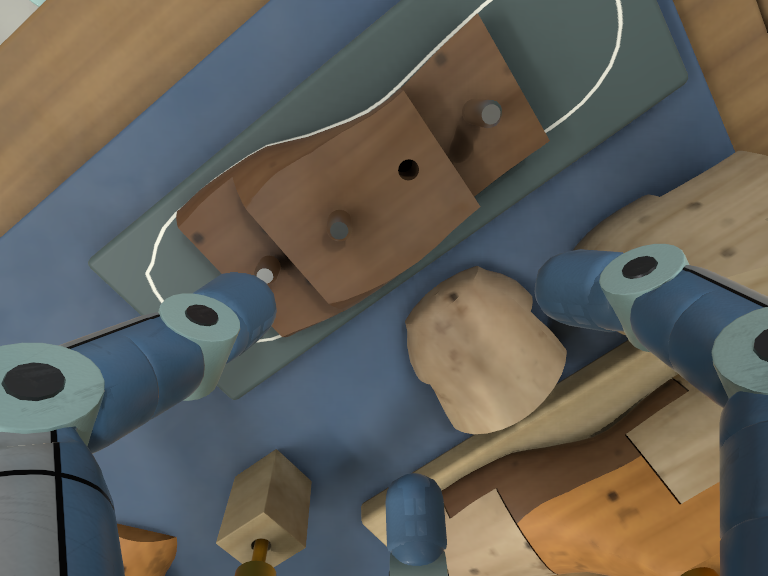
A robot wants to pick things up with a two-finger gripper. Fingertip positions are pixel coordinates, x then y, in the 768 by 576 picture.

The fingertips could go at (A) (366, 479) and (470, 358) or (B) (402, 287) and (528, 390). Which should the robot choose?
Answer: B

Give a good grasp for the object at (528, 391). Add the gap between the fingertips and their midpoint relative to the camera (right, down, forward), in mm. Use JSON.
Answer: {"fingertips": [[416, 415], [568, 297]], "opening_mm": 89, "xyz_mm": [48, 33, 222]}

